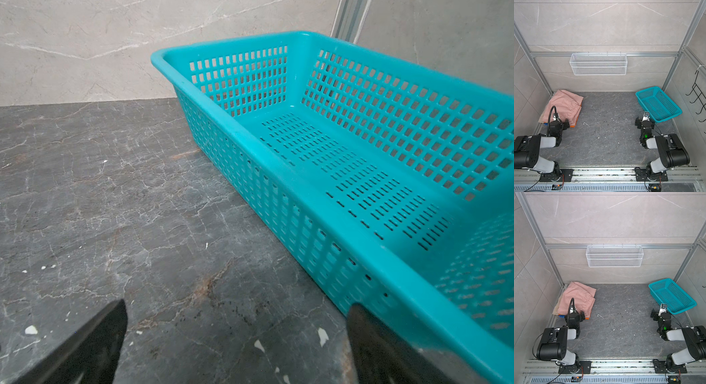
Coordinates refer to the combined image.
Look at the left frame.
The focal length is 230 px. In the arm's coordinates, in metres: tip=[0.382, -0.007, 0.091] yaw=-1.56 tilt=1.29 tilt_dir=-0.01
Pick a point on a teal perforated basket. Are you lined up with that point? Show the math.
Teal perforated basket: pixel (243, 146)
Where the gripper would land if lowered vertically: (230, 360)
Error right in the picture ≈ 0.003 m
Error up in the picture ≈ 0.082 m
Picture right, in the arm's axes = (cos(yaw), sin(yaw)) = (cos(-1.56), sin(-1.56)) = (0.011, -1.000)
Picture up, in the arm's axes = (-sin(yaw), cos(yaw)) = (1.000, 0.011)
Move = error right × picture right + error up × picture up = 0.003 × (0.011, -1.000) + 0.082 × (1.000, 0.011) = (0.082, -0.002) m
Target = tip + move = (0.382, -0.007) + (0.082, -0.002) = (0.464, -0.009) m
Distance to move = √(0.082² + (-0.002)²) = 0.082 m
Lined up (within 0.02 m)? 0.082 ≥ 0.02, so no
